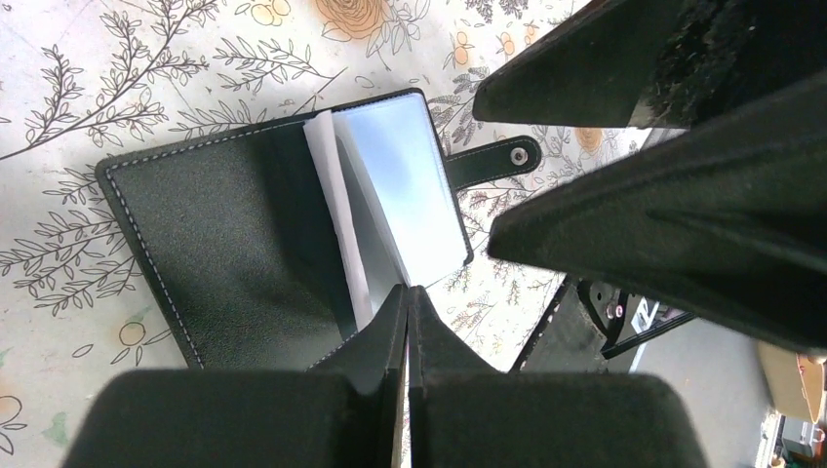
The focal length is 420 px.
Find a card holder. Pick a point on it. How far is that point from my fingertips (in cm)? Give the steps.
Where the fingertips would meet: pixel (409, 291), depth ≈ 14.9 cm
Card holder: pixel (216, 199), depth ≈ 16.4 cm
Ahead = object depth - fingertip depth = 16.4 - 14.9 = 1.5 cm
Right of the fingertips ≈ -7.6 cm
Down from the fingertips ≈ -3.4 cm
Distance = √(ahead² + right² + down²) = √(1.5² + (-7.6)² + (-3.4)²) = 8.5 cm
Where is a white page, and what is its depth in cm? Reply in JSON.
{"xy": [320, 136], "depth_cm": 18.2}
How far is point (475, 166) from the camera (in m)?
0.231
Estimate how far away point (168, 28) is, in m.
0.160
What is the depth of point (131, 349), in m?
0.151
